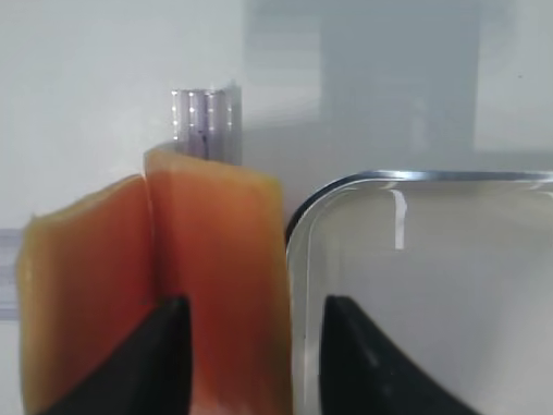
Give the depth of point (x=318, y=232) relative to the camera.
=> ~19.3 cm.
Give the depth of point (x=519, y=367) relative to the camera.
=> ~20.6 cm.
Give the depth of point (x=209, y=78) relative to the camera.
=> ~18.2 cm.
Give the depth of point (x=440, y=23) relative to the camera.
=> ~17.7 cm.
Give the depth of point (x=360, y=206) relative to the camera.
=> ~19.3 cm.
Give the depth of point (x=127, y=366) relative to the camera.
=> ~8.5 cm.
